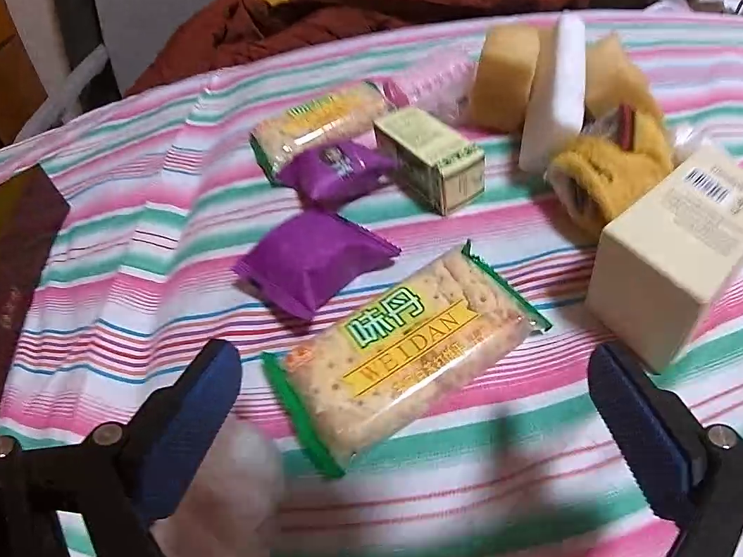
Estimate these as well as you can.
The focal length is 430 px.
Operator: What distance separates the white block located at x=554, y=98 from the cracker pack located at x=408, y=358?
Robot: 15.5 cm.
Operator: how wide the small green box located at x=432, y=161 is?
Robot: 4.2 cm.
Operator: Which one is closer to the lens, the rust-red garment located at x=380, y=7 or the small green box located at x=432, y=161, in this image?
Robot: The small green box.
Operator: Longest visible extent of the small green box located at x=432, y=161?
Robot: 7.7 cm.
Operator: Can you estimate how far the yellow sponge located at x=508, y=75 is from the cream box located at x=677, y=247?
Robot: 15.5 cm.
